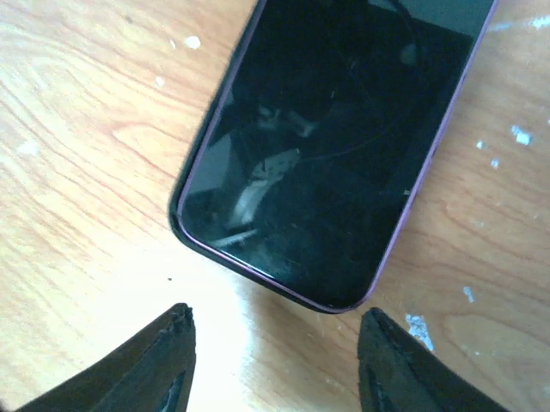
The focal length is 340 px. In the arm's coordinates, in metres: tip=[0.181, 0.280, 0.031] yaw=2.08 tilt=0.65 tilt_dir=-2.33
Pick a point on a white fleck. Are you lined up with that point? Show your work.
White fleck: at (418, 328)
Spot straight below the gripper: (295, 305)
Error right in the picture ≈ 0.041 m
Error up in the picture ≈ -0.007 m
Picture right, in the arm's axes = (cos(yaw), sin(yaw)) = (cos(2.08), sin(2.08)) = (-0.487, 0.873)
Picture up, in the arm's axes = (-sin(yaw), cos(yaw)) = (-0.873, -0.487)
Move = error right · picture right + error up · picture up = 0.041 · (-0.487, 0.873) + (-0.007) · (-0.873, -0.487) = (-0.014, 0.039) m
Goal = tip + move = (0.181, 0.280) + (-0.014, 0.039) = (0.167, 0.319) m
Distance to move = √((-0.014)² + 0.039²) = 0.041 m
Lined up (within 0.02 m)? 0.041 ≥ 0.02, so no
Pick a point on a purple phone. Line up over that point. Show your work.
Purple phone: at (320, 136)
Spot straight below the gripper: (295, 305)
Error right in the picture ≈ 0.012 m
Error up in the picture ≈ 0.055 m
Picture right, in the arm's axes = (cos(yaw), sin(yaw)) = (cos(2.08), sin(2.08)) = (-0.487, 0.873)
Picture up, in the arm's axes = (-sin(yaw), cos(yaw)) = (-0.873, -0.487)
Move = error right · picture right + error up · picture up = 0.012 · (-0.487, 0.873) + 0.055 · (-0.873, -0.487) = (-0.054, -0.016) m
Goal = tip + move = (0.181, 0.280) + (-0.054, -0.016) = (0.127, 0.264) m
Distance to move = √((-0.054)² + (-0.016)²) = 0.056 m
Already lined up (within 0.02 m)? 0.056 ≥ 0.02, so no
